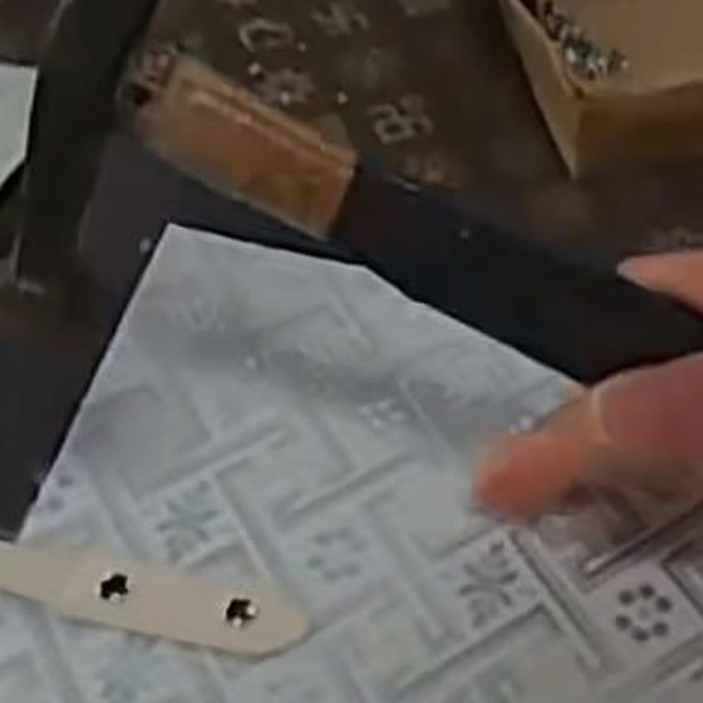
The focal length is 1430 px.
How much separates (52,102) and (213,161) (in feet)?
0.119

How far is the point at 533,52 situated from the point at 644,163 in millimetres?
57

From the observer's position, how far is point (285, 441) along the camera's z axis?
40.9cm

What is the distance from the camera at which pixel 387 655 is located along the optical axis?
36.7 centimetres

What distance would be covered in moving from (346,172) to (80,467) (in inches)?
5.38

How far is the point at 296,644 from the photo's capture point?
1.215 ft

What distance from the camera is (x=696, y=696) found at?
0.350 metres

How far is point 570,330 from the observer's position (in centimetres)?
33.0

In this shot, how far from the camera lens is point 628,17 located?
56.3 centimetres

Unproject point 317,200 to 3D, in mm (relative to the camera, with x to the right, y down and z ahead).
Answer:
(-7, -33, 322)

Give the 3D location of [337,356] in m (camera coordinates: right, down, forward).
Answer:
(-0.004, 0.002, 0.434)

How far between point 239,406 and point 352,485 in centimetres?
4.4

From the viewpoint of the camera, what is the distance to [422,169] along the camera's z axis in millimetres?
513

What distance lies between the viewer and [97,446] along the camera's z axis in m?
0.415

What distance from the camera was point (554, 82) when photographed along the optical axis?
497 mm

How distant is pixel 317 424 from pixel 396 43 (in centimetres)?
20.0

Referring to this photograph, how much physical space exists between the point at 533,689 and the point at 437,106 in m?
0.247

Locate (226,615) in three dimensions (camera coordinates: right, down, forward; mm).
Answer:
(-32, 69, 374)
